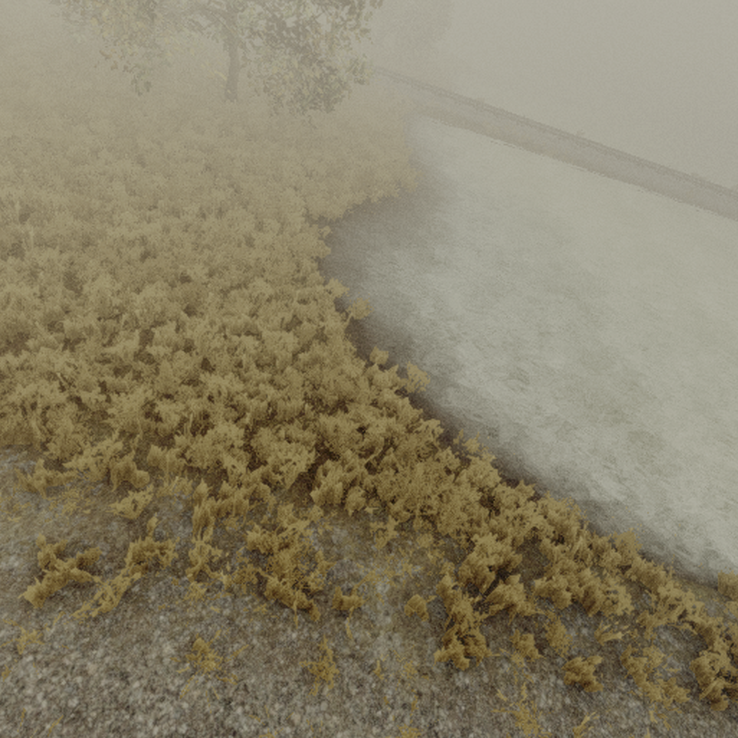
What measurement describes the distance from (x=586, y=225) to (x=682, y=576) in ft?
54.7

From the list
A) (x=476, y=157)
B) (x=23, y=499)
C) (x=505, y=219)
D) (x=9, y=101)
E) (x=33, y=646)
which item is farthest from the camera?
(x=476, y=157)

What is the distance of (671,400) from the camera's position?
451 inches

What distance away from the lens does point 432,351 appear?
10.0 metres

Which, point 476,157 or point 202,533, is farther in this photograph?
point 476,157

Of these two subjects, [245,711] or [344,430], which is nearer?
[245,711]

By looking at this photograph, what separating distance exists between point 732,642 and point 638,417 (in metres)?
5.13

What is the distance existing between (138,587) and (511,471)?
5739 millimetres

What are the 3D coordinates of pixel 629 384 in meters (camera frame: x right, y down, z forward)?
(6.60, 0.37, 11.46)

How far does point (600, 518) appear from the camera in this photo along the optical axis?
785 cm

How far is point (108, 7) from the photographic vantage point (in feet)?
36.6

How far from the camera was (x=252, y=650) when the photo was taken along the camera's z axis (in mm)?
5078

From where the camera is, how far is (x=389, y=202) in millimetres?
15225

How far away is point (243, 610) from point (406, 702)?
1.98m

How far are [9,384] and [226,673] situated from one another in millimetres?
4702

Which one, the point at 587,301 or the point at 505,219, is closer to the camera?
the point at 587,301

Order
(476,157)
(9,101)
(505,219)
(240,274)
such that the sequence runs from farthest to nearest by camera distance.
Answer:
(476,157)
(505,219)
(9,101)
(240,274)

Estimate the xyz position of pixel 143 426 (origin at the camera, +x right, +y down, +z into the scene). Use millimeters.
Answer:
(-3189, 790, 6723)

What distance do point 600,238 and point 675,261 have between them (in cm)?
397

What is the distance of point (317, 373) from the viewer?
8.11 metres

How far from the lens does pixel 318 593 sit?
222 inches

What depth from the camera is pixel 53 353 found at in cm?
688
